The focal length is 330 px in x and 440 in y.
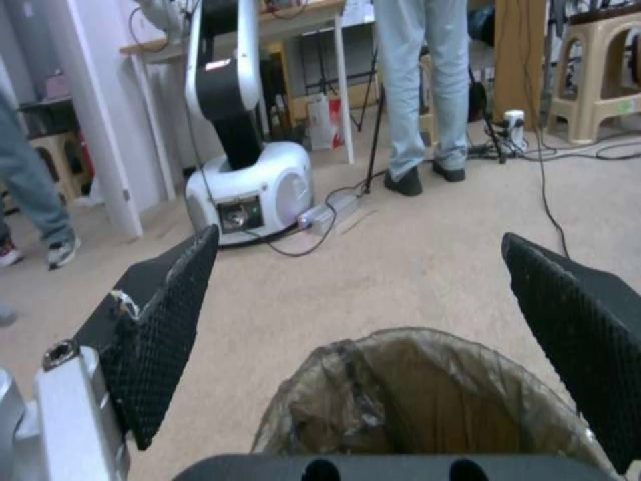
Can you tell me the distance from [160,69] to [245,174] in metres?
1.359

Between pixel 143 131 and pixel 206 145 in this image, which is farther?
pixel 206 145

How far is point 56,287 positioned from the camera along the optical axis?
135.5 centimetres

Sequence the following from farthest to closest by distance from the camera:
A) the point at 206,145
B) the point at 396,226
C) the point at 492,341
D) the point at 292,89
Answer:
the point at 292,89, the point at 206,145, the point at 396,226, the point at 492,341

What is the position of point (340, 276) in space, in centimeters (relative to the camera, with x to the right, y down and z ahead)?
(6.5, 7.7, 101.6)

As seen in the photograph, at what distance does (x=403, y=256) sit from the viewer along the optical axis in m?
1.049

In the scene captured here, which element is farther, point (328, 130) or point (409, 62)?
point (328, 130)

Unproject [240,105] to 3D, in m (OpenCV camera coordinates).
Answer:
(-0.271, -0.360, 1.138)

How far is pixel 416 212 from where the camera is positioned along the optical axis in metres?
1.285

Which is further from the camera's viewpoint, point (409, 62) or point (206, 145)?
point (206, 145)

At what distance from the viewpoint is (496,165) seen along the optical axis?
1.522 meters

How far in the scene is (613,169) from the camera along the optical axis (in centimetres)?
126.7

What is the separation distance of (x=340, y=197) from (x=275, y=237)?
313 millimetres

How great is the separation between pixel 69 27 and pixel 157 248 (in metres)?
0.823

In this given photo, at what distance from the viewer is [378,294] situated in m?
0.913

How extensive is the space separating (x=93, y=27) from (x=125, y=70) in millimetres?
192

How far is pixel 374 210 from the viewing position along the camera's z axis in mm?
1369

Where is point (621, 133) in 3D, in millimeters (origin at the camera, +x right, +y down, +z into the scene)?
(1434, -392, 1539)

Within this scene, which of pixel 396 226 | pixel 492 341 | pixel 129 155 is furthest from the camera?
pixel 129 155

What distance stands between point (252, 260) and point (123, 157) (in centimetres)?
109.9

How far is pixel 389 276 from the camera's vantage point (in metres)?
0.974

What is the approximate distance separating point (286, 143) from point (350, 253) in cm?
55.2

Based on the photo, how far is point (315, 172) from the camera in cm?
195.6
